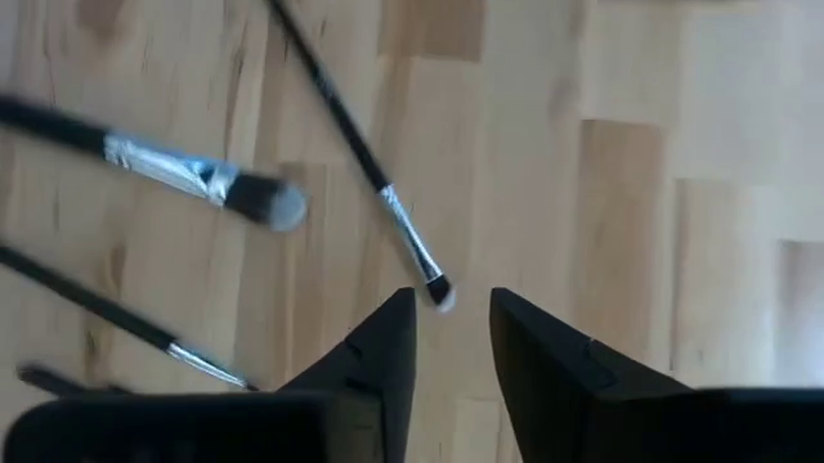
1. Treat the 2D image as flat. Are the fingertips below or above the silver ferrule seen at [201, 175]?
below
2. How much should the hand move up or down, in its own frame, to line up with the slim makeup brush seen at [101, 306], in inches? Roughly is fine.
1 down
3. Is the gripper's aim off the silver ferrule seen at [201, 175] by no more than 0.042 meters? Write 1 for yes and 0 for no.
0
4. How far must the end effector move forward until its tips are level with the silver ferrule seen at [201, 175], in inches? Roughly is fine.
2
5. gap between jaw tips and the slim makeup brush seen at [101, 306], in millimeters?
138
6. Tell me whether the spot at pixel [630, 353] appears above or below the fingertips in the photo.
below
